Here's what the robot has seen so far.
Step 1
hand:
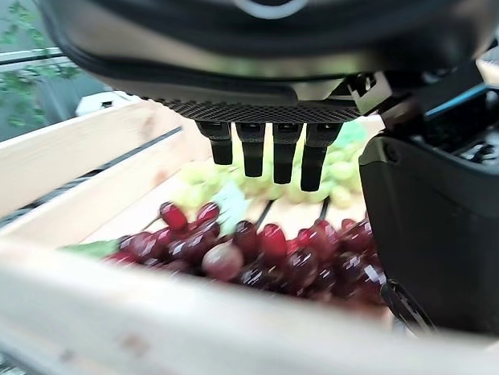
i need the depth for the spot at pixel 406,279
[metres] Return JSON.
{"estimate_m": 0.074}
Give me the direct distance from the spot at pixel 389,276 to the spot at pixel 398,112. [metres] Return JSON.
{"estimate_m": 0.056}
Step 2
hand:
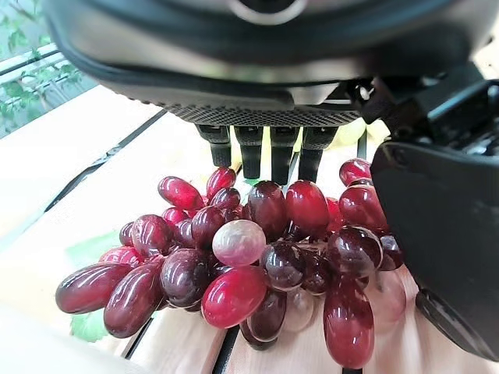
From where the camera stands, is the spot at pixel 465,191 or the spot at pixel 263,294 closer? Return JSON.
{"estimate": "spot at pixel 465,191"}
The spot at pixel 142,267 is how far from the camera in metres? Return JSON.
{"estimate_m": 0.099}
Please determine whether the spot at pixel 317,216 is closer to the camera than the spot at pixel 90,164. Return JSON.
{"estimate": true}
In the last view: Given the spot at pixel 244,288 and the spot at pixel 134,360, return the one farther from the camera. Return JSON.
{"estimate": "spot at pixel 134,360"}
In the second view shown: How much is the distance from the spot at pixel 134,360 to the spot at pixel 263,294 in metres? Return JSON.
{"estimate_m": 0.086}
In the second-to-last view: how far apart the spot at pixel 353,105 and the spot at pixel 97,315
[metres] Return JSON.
{"estimate_m": 0.120}
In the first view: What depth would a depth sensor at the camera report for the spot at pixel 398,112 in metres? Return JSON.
{"estimate_m": 0.058}
